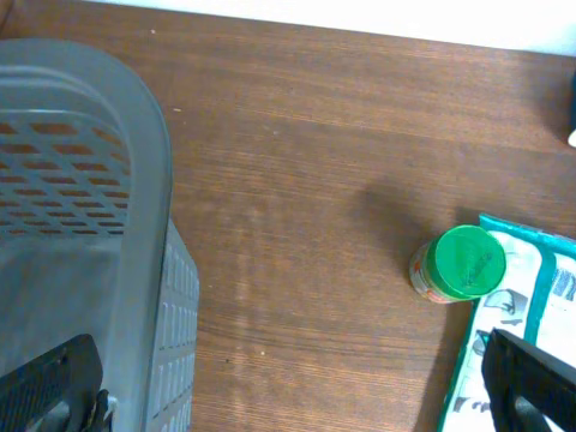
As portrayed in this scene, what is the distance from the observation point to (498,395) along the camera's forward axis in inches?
3.44

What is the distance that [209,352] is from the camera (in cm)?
40.9

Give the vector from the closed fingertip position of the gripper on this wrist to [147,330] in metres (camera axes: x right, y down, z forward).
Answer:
(-0.055, 0.010, 0.055)

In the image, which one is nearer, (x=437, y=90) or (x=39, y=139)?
(x=39, y=139)

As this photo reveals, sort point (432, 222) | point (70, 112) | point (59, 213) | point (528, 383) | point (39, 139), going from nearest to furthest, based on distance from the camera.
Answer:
1. point (528, 383)
2. point (70, 112)
3. point (39, 139)
4. point (59, 213)
5. point (432, 222)

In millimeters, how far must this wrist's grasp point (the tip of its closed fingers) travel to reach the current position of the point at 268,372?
334

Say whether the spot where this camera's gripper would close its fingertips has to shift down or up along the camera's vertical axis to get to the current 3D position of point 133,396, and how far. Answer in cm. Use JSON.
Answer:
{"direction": "down", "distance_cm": 3.2}

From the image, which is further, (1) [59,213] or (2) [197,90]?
(2) [197,90]

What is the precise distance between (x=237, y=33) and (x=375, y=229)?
0.324 metres

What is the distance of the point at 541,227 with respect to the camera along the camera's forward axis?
0.447m

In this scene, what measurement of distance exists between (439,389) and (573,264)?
19.8 cm

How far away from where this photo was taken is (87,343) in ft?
0.298

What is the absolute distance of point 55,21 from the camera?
1.760 ft

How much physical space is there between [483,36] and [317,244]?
0.359 meters

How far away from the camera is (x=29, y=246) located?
0.417 metres

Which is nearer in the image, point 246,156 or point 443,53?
point 246,156

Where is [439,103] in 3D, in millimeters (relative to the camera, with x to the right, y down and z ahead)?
(195, -144, 495)

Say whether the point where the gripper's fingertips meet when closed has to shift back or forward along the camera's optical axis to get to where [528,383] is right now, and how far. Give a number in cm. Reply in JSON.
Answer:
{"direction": "back", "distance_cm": 1.9}

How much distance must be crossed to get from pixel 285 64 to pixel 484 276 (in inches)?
13.95

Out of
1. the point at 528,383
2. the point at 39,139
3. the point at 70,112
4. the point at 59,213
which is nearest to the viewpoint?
the point at 528,383

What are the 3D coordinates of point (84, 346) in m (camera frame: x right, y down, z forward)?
(-0.047, 0.030, 0.090)

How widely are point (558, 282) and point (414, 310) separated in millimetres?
154

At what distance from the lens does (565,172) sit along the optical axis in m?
0.467

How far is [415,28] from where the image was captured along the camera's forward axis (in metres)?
0.514

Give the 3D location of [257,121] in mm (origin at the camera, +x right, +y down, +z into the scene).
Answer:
(-38, -118, 489)

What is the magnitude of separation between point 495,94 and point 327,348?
15.18 inches

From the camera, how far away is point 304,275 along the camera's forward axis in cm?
43.2
